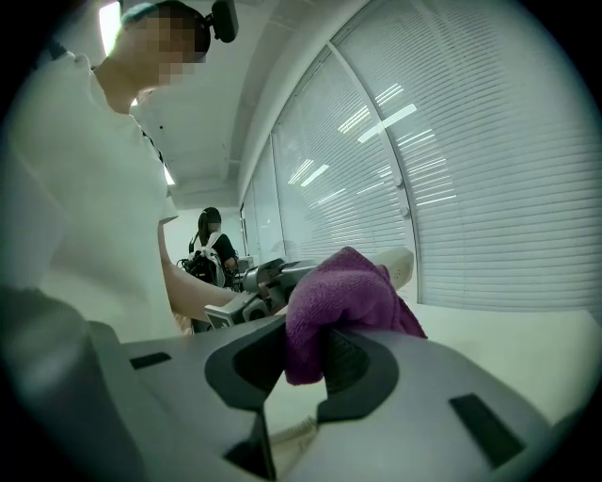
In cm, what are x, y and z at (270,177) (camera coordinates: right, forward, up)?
(-35.9, 153.8, 74.6)

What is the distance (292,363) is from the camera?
0.275 ft

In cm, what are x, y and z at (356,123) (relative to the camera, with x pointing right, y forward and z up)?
(26.1, 53.9, 56.6)

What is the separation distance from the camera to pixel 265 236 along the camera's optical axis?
191.4 cm

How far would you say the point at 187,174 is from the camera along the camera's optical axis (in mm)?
2981

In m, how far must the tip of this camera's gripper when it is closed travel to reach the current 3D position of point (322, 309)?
0.035

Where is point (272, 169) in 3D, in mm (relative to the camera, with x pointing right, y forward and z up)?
(-329, 1481, 811)

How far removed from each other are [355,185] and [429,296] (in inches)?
22.00

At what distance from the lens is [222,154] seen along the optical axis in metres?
2.762

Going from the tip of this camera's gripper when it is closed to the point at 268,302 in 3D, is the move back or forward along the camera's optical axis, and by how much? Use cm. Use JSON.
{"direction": "forward", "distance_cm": 7.0}

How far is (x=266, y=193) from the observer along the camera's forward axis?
1698mm

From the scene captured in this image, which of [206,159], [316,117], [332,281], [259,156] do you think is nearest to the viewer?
[332,281]

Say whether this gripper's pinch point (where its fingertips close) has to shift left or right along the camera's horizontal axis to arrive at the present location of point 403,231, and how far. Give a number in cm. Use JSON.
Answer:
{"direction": "right", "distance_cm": 38.4}

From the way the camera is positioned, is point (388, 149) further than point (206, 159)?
No

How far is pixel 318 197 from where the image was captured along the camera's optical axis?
2.869ft

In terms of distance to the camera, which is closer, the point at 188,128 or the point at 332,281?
the point at 332,281

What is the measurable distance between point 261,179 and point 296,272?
199.4 centimetres

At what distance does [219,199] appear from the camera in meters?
3.439

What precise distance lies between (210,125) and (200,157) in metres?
0.939

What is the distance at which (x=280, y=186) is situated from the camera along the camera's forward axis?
1349 mm

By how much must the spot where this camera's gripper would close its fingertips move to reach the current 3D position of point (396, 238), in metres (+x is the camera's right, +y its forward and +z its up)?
(0.373, 0.381, 0.066)

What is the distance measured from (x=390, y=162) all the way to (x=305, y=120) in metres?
0.795

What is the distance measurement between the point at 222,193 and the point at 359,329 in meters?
4.298

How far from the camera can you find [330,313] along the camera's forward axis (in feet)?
0.264

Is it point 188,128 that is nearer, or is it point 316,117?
point 316,117

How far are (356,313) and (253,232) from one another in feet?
8.700

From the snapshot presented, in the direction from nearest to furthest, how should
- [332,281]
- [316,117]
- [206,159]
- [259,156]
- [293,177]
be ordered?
[332,281], [316,117], [293,177], [259,156], [206,159]
